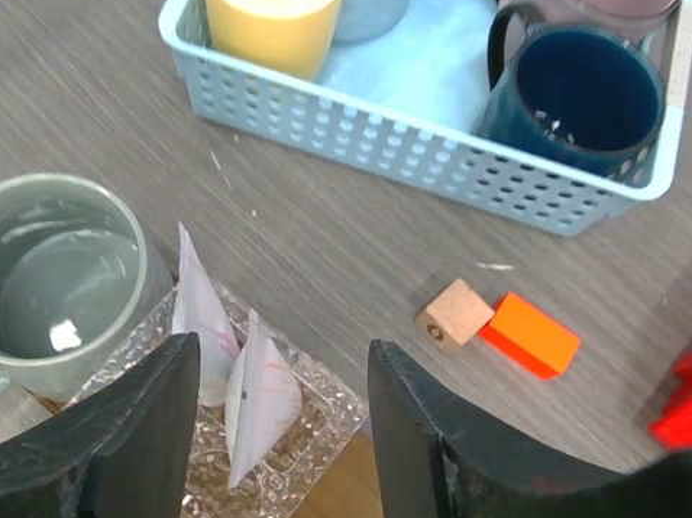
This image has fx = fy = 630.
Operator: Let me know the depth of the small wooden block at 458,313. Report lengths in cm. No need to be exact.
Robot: 36 centimetres
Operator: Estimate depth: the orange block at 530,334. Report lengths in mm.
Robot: 365 millimetres
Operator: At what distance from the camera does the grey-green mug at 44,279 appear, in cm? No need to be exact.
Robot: 35 centimetres
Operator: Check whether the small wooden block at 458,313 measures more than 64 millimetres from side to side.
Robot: no
